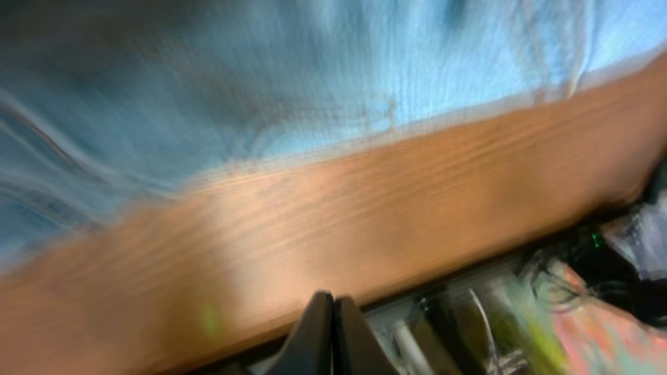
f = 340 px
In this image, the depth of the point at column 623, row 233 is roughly 0.496 m.
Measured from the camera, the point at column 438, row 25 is 0.187 m away.
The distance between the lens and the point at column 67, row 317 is 0.223 m.
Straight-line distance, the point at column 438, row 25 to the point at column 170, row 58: 0.140 m.
